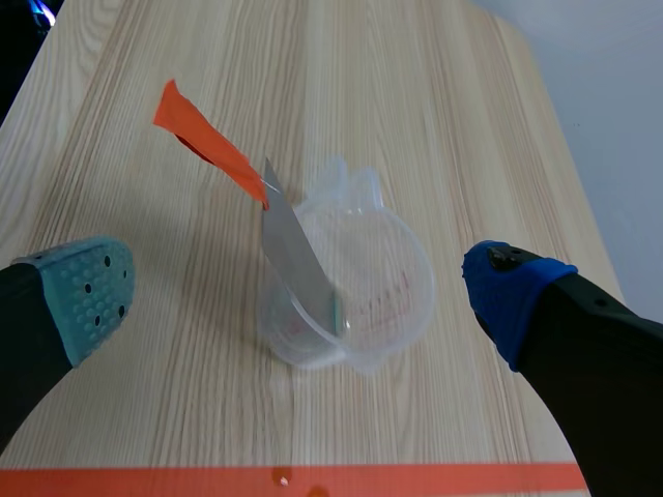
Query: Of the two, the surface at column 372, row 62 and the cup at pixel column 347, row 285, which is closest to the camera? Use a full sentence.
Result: Weighing the surface at column 372, row 62 against the cup at pixel column 347, row 285 for camera distance, the nearer is the cup at pixel column 347, row 285.
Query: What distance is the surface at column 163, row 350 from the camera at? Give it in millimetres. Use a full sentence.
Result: Measured from the camera, the surface at column 163, row 350 is 237 mm away.
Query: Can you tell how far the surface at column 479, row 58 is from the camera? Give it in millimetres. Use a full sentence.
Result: The distance between the lens and the surface at column 479, row 58 is 561 mm.
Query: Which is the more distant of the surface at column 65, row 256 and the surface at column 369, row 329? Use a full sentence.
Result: Of the pair the surface at column 65, row 256 and the surface at column 369, row 329, the one farther out is the surface at column 369, row 329.
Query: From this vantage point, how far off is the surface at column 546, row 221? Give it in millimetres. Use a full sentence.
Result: By my estimate, the surface at column 546, row 221 is 461 mm from the camera.
